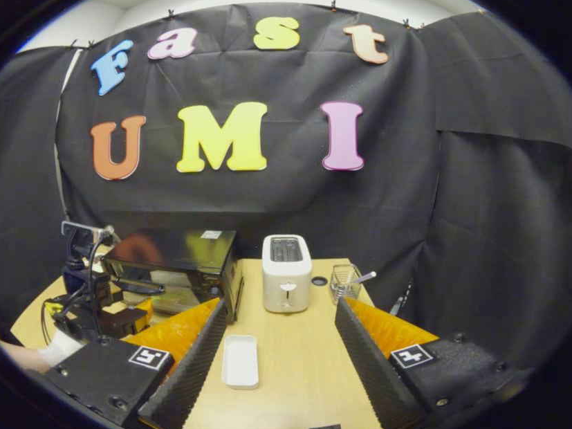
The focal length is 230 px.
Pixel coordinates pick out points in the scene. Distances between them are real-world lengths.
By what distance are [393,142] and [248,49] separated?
2.393 feet

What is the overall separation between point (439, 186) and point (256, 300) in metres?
0.87

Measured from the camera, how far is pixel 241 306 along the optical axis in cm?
56.2

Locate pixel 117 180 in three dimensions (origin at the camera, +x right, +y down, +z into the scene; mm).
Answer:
(-741, -172, 760)

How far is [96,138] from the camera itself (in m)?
0.69

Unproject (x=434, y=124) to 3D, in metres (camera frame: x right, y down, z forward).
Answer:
(0.653, -0.440, 0.717)

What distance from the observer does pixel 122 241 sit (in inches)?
20.42

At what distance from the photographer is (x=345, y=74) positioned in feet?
2.24

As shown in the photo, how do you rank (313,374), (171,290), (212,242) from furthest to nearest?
(212,242) > (171,290) > (313,374)

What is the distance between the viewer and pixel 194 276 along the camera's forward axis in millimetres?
424

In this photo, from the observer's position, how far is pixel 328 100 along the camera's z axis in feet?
2.37

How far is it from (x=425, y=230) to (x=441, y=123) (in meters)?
0.55

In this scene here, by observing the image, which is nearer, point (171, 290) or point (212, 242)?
point (171, 290)

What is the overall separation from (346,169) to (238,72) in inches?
23.91

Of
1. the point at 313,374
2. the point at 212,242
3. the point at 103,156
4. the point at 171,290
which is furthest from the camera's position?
the point at 103,156

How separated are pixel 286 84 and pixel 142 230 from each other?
31.10 inches

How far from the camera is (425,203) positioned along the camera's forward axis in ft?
2.70

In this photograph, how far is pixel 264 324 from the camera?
49.9cm

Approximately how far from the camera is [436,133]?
2.394ft

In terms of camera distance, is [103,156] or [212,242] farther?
[103,156]

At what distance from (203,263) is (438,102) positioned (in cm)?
110.2

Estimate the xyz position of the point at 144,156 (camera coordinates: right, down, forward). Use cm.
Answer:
(-57.7, -27.3, 74.7)

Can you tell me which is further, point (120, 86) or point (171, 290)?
point (120, 86)
